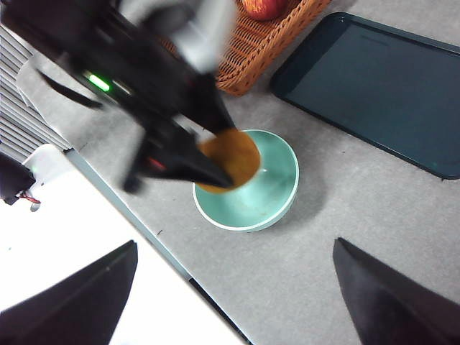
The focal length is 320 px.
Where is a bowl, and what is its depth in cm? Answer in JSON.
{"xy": [251, 208], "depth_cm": 38.7}
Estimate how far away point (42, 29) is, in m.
0.174
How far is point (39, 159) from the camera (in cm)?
54.3
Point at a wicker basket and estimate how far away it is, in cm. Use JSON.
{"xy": [249, 64], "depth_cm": 40.9}
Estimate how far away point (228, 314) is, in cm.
34.5
